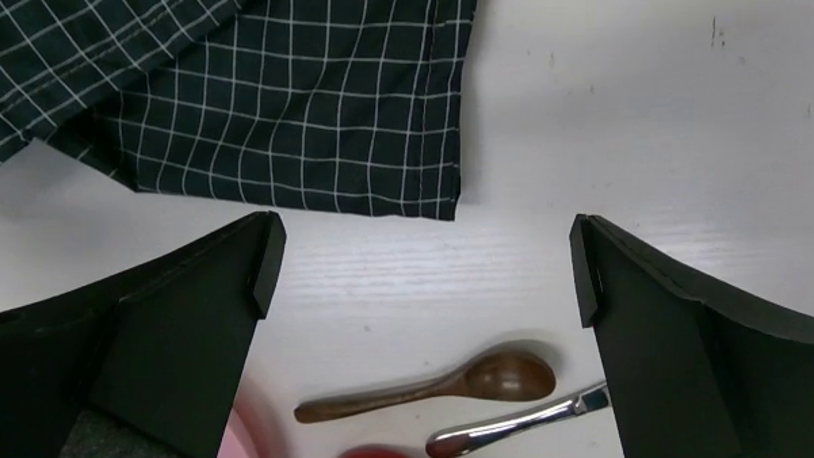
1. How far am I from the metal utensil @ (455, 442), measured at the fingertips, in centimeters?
Estimated at 21.4 cm.
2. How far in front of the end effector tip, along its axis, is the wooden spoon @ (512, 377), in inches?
It's 0.3 in.
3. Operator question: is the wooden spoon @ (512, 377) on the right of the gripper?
Yes.
